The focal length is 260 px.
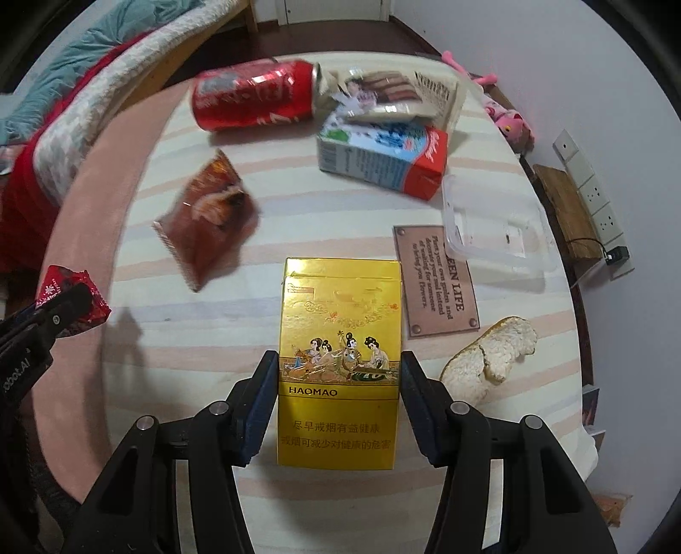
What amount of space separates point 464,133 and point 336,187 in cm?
15.6

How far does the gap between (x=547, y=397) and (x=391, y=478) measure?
0.128m

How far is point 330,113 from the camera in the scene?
21.5cm

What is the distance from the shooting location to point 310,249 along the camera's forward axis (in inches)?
6.79

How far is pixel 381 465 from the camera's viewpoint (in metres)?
0.100

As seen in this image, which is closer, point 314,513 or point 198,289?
point 314,513

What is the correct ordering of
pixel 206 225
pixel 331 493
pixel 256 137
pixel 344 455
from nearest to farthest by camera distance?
1. pixel 344 455
2. pixel 331 493
3. pixel 206 225
4. pixel 256 137

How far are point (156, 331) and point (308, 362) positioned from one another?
0.124 meters

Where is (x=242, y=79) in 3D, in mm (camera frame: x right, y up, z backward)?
(-83, 183, -163)

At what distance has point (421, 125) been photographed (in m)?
0.171

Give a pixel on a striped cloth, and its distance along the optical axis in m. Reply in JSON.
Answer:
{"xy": [340, 212], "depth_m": 0.181}

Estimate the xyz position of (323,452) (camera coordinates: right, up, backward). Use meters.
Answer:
(-0.007, -0.073, -0.102)

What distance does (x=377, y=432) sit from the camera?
104 millimetres

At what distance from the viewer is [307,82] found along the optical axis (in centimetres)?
16.9

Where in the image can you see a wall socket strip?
[591,191]

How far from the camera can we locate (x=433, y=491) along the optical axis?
0.124m

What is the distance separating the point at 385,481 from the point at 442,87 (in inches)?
11.67

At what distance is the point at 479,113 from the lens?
0.227m

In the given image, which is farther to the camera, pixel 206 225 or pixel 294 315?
pixel 206 225
